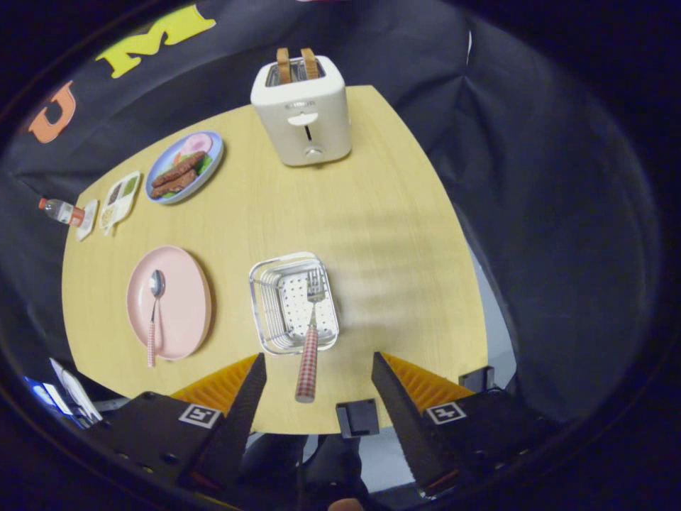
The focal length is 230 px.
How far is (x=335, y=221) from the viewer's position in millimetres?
336

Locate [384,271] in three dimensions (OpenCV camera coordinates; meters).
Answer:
(0.060, 0.025, 0.310)

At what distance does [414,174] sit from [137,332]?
593mm

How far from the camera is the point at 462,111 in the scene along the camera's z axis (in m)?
0.549

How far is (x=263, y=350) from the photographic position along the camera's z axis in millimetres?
282

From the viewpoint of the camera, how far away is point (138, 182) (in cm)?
37.8

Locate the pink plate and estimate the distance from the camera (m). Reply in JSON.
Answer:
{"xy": [186, 298], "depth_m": 0.301}

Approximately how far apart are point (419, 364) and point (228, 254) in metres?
0.340

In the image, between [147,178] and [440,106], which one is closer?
[147,178]

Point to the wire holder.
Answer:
[261,305]

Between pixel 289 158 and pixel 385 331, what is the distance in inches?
13.25

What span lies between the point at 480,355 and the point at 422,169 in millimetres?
362

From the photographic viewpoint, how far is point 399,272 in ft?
1.012

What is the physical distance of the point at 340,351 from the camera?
27.9 centimetres

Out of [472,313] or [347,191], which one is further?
[347,191]

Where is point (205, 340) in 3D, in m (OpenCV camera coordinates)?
(-0.209, 0.152, 0.287)

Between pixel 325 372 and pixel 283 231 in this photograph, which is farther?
pixel 283 231

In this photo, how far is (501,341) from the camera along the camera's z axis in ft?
2.436

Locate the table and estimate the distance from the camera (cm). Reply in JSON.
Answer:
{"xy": [389, 234], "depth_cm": 32.6}

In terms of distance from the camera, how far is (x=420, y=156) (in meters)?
0.372
